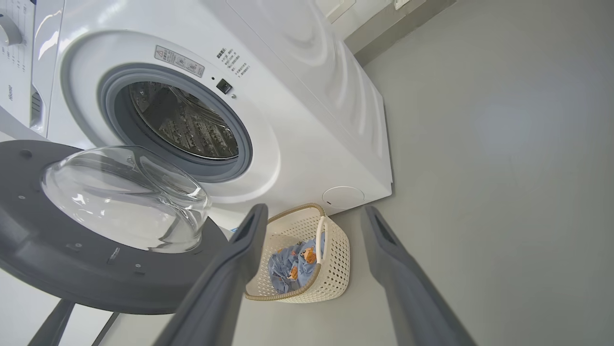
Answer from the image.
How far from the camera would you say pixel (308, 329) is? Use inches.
21.9in
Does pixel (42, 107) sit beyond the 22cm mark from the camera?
Yes
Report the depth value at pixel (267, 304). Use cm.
69.7cm
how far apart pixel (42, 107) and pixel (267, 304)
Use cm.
74.5cm
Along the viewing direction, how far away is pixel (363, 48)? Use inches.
40.6in
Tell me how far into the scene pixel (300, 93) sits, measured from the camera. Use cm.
41.9cm
